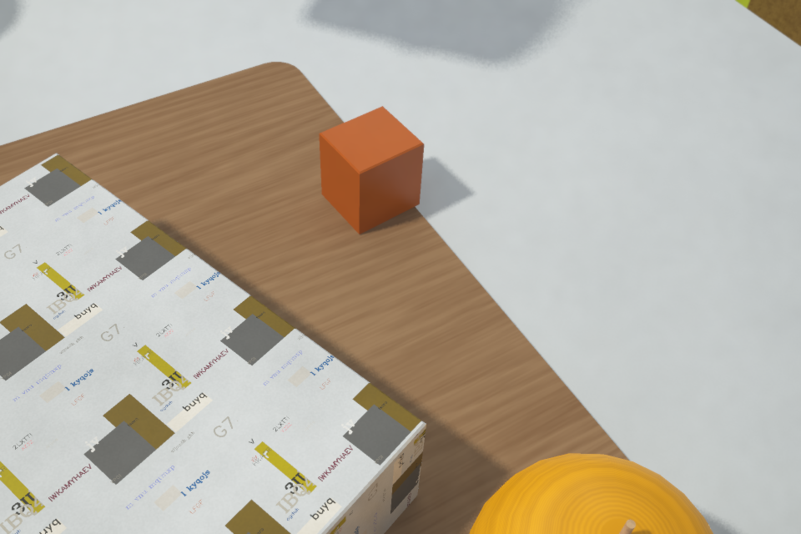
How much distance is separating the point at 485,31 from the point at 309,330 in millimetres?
254

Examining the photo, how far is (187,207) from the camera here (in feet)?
1.33

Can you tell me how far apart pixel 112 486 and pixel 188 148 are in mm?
224

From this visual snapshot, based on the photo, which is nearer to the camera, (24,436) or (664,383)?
(24,436)

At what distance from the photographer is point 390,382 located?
34.6cm

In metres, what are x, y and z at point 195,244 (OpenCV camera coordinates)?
(-0.097, -0.011, 0.391)

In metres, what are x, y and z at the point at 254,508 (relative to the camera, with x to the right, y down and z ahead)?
(-0.044, 0.073, 0.250)

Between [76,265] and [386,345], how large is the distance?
130mm

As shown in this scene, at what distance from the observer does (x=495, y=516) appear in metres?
0.25

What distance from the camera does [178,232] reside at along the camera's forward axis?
0.40m

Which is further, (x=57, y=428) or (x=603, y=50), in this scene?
(x=603, y=50)

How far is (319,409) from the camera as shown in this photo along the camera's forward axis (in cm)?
27.3

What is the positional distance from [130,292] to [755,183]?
1.057 ft

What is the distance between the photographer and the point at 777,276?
0.40 metres

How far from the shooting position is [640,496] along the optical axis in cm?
23.9

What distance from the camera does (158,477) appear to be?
255 mm
